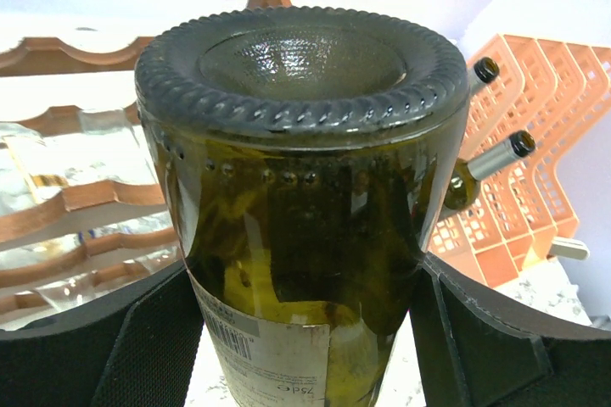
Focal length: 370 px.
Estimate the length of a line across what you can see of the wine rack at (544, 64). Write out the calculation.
Real size ≈ 38.7 cm
Opposite edges: (504, 283), (557, 41)
Size in the image = sqrt((557 - 504)^2 + (283 - 41)^2) = 248 px
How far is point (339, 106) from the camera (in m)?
0.063
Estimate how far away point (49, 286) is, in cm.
35.3
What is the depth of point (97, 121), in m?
0.459
